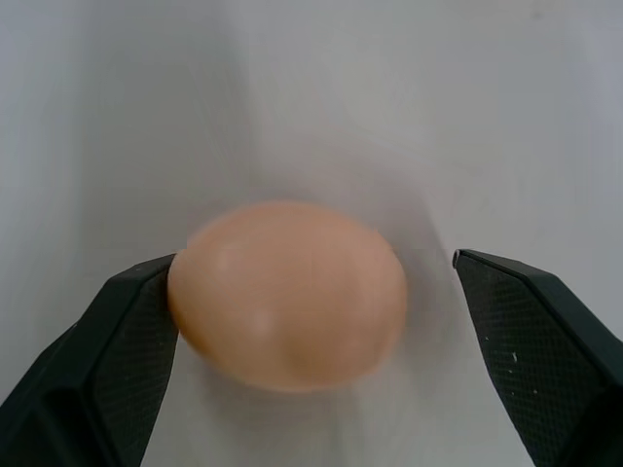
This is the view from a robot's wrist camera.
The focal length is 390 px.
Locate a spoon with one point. not in view
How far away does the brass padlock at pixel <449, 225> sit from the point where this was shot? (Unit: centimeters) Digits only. not in the image
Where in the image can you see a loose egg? <290, 293>
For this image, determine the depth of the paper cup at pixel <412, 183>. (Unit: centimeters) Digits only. no paper cup in this image
